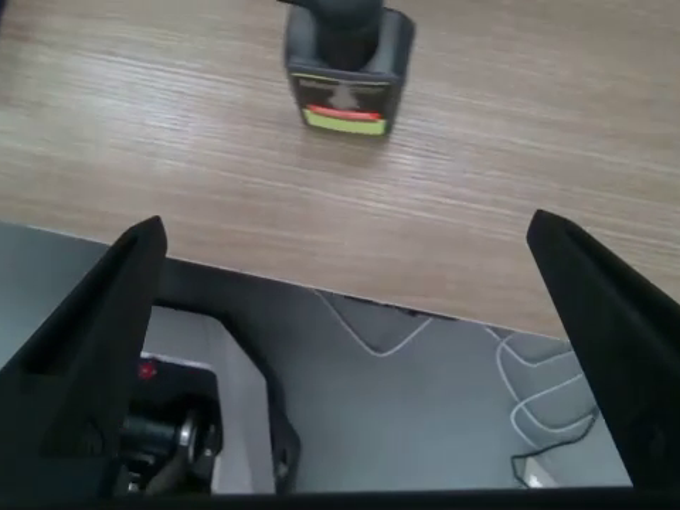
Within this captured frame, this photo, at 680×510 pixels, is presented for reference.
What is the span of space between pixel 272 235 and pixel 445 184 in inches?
4.58

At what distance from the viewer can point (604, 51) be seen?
0.999ft

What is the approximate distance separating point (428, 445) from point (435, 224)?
769mm

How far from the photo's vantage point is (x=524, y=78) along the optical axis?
1.000 ft

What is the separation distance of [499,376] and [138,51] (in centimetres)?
87.4

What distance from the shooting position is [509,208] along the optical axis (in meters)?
0.30

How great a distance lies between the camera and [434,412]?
947 millimetres

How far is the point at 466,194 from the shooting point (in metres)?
0.30

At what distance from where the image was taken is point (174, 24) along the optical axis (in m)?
0.32

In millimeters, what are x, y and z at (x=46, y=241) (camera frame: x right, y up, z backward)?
(-679, 31, -1020)

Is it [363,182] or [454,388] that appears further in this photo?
[454,388]

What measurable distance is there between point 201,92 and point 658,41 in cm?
29.7

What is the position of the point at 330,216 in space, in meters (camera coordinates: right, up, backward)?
(-0.006, 0.025, -0.302)

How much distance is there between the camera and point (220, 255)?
0.30m

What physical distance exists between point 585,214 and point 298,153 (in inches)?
7.33

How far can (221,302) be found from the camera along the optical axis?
3.198 ft

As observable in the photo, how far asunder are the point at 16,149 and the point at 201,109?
0.453ft

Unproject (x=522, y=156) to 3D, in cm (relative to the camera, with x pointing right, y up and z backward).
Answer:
(11.5, 6.3, -30.2)

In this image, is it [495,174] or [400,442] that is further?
[400,442]

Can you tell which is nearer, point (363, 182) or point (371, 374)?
point (363, 182)

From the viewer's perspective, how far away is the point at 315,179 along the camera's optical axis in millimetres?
304
